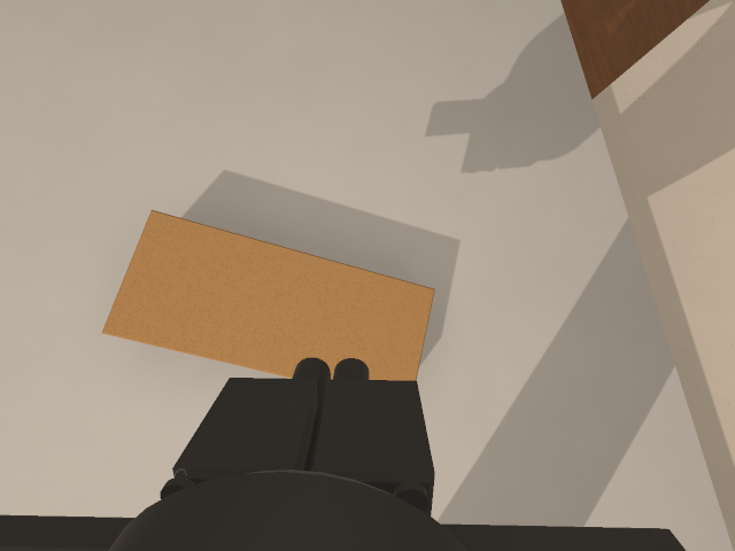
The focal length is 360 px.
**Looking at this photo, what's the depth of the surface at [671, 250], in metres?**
Maybe 0.488 m.

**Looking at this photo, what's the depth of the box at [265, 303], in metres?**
Maybe 0.189 m.

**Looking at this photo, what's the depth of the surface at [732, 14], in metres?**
Maybe 0.387 m.

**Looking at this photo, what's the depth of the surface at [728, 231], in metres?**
Maybe 0.421 m.

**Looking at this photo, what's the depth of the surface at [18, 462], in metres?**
Maybe 0.185 m.

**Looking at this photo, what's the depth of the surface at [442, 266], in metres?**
Maybe 0.243 m.

